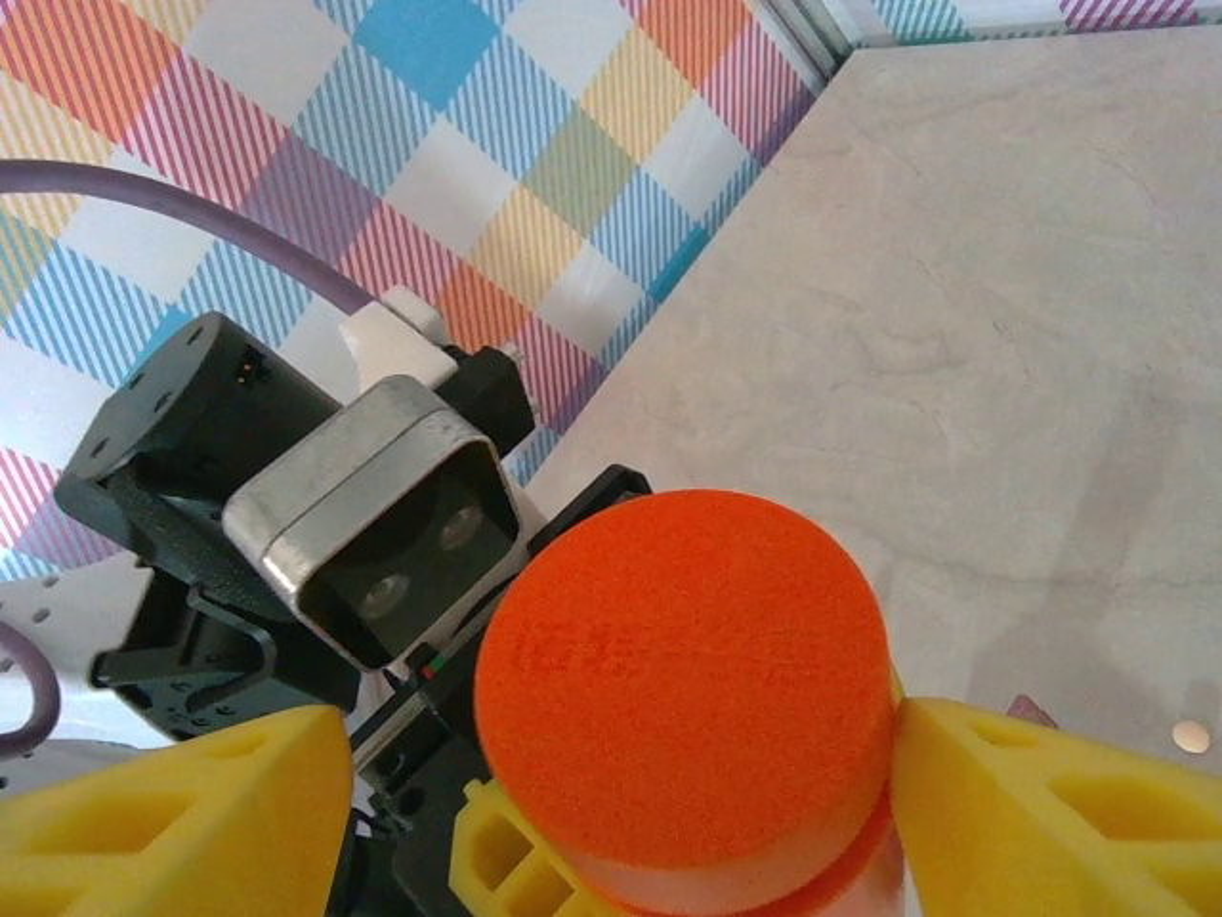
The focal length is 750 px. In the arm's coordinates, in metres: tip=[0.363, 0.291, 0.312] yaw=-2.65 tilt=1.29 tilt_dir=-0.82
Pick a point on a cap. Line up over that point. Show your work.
Cap: pixel (684, 679)
Spot straight below the gripper: (614, 744)
Error right in the picture ≈ 0.015 m
Error up in the picture ≈ 0.002 m
Picture right, in the arm's axes = (cos(yaw), sin(yaw)) = (cos(-2.65), sin(-2.65)) = (-0.882, -0.472)
Picture up, in the arm's axes = (-sin(yaw), cos(yaw)) = (0.472, -0.882)
Move = error right · picture right + error up · picture up = 0.015 · (-0.882, -0.472) + 0.002 · (0.472, -0.882) = (-0.012, -0.009) m
Goal = tip + move = (0.363, 0.291) + (-0.012, -0.009) = (0.351, 0.282) m
Length of the move = √((-0.012)² + (-0.009)²) = 0.015 m
Lined up already (within 0.02 m)? 0.015 < 0.02, so yes
